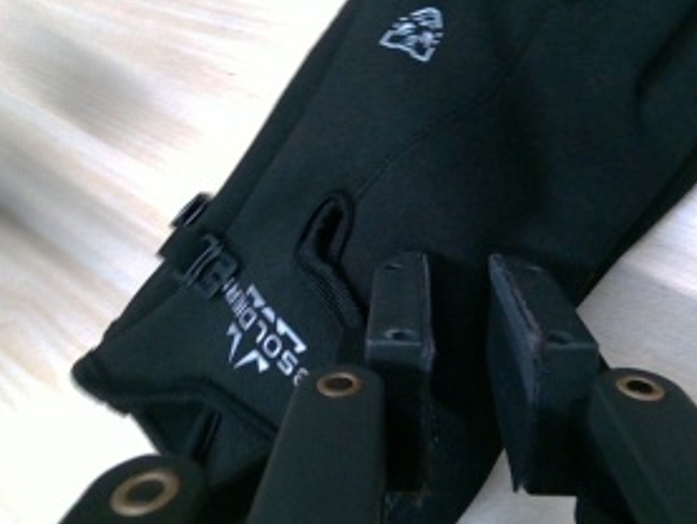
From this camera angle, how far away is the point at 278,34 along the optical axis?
0.18 meters

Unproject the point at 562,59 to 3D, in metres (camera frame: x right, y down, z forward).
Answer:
(0.044, -0.042, 0.109)

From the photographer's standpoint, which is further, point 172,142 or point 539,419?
point 172,142

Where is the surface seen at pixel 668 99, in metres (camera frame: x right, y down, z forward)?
(0.062, -0.032, 0.100)

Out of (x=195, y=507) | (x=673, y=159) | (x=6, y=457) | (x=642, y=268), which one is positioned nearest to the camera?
(x=195, y=507)

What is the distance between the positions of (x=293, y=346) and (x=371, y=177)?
0.04m

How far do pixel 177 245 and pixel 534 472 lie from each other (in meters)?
0.10

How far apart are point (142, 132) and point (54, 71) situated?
0.06 meters

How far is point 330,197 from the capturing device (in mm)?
116

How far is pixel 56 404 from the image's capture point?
0.607 ft

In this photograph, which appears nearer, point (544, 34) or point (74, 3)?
point (544, 34)

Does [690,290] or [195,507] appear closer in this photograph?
[195,507]

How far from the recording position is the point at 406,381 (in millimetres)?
72

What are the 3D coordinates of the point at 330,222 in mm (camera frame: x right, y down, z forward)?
(-3, -8, 115)

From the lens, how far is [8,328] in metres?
0.20

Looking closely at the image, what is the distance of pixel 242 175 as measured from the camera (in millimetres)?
143

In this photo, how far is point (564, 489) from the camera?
0.237 ft

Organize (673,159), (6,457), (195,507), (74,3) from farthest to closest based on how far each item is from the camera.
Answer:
(74,3) > (6,457) > (673,159) > (195,507)

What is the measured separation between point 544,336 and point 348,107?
0.07 meters

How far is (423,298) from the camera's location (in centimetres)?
8.4

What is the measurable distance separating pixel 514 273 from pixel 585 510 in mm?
37

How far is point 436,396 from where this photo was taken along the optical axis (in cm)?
9.9

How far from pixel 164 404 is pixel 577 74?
0.12 m
